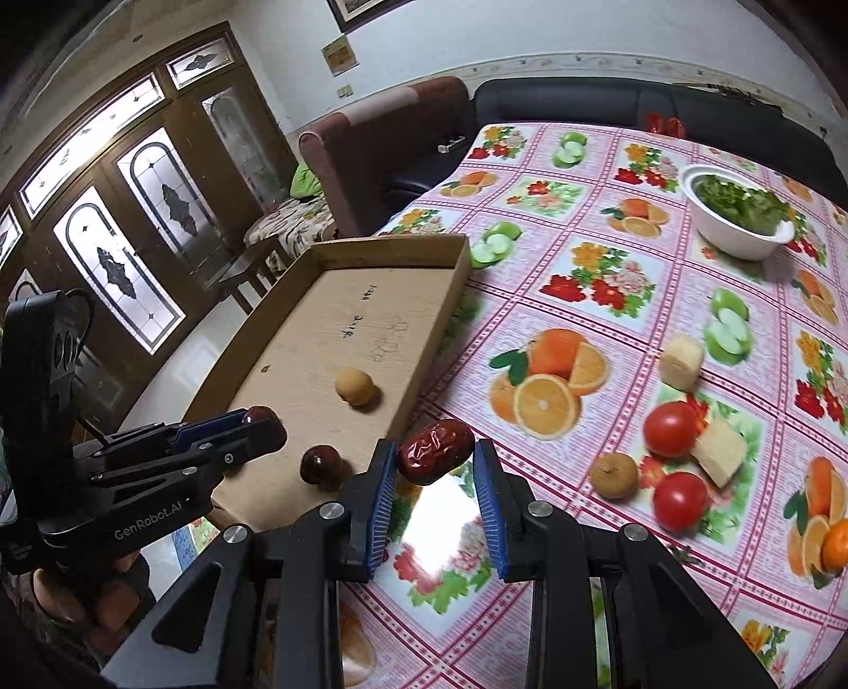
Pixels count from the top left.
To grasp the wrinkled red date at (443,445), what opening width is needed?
19 mm
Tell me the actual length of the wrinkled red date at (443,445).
31 mm
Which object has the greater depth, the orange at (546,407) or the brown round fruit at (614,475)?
the orange
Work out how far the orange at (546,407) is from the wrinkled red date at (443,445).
109 mm
